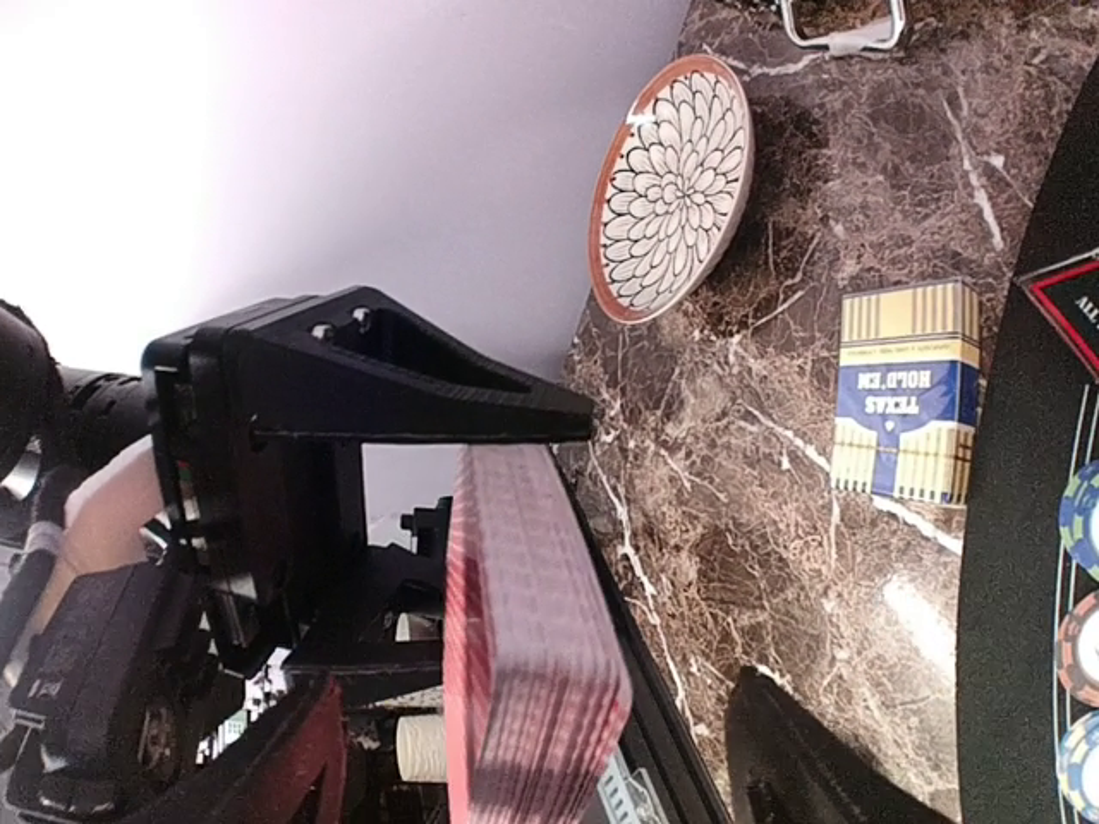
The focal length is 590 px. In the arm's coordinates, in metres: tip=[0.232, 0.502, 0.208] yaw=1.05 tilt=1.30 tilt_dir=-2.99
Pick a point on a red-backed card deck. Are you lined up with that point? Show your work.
Red-backed card deck: at (536, 678)
Going straight down, the gripper lands at: (535, 711)
Offset right in the picture ≈ 0.027 m
Offset up in the picture ≈ 0.007 m
Picture right, in the arm's axes = (cos(yaw), sin(yaw)) = (cos(1.05), sin(1.05)) = (0.498, 0.867)
Picture up, in the arm's axes = (-sin(yaw), cos(yaw)) = (-0.867, 0.498)
Move = offset right · picture right + offset up · picture up = 0.027 · (0.498, 0.867) + 0.007 · (-0.867, 0.498) = (0.007, 0.027) m
New position = tip + move = (0.232, 0.502) + (0.007, 0.027) = (0.239, 0.529) m
Distance to move = √(0.007² + 0.027²) = 0.028 m
Lined up (within 0.02 m)? 0.028 ≥ 0.02, so no
